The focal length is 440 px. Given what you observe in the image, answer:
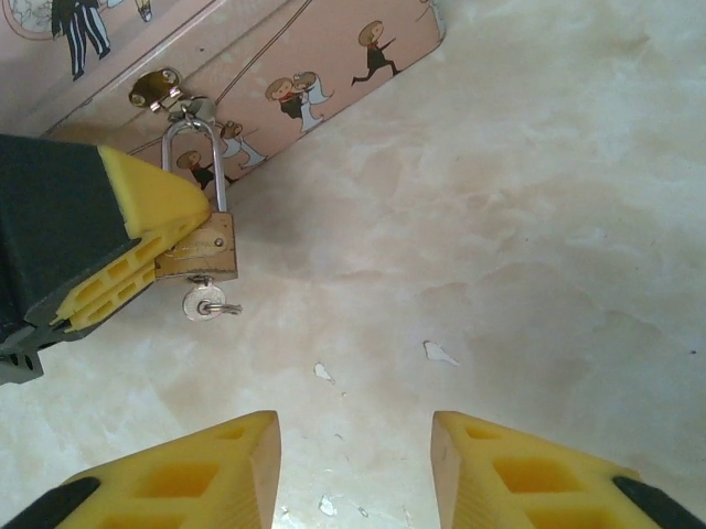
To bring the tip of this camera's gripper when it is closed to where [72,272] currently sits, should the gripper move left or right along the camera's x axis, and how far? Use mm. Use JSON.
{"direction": "left", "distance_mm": 84}

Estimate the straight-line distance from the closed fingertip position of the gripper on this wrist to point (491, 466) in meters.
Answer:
0.03

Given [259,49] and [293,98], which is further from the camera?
[293,98]

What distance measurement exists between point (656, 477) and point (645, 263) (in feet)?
0.24

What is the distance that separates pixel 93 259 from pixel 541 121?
0.593 feet

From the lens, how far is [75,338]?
0.17m

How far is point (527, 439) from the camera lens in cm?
7.7

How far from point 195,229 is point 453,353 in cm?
11.3

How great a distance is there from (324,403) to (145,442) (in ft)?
0.34

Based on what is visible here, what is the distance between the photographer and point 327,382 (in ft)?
0.63

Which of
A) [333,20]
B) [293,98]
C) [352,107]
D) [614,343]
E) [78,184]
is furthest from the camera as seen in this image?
[352,107]

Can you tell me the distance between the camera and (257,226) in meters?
0.23

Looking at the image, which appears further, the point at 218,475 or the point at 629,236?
the point at 629,236

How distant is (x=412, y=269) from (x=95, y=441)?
195 millimetres

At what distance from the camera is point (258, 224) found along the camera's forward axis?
23.0cm

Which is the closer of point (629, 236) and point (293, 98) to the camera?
point (629, 236)

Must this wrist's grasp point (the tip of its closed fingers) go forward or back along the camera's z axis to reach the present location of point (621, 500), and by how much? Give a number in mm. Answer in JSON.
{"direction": "back", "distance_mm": 35}

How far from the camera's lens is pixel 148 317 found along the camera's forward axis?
0.24 metres

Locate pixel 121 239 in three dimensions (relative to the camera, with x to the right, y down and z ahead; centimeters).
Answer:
(-7.3, -0.9, 13.6)

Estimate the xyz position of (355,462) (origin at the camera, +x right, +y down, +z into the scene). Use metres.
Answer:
(0.001, 0.080, 0.179)

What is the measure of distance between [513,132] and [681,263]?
0.08 metres

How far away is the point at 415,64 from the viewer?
0.718 ft

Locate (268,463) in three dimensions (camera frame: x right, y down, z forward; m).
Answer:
(-0.016, 0.037, 0.083)

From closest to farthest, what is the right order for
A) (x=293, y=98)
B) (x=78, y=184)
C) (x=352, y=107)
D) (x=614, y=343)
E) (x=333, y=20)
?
(x=78, y=184) < (x=614, y=343) < (x=333, y=20) < (x=293, y=98) < (x=352, y=107)

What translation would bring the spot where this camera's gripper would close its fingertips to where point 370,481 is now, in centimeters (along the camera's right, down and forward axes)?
(0.6, 5.1, 8.2)

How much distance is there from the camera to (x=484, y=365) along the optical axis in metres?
0.17

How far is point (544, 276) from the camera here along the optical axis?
0.17 meters
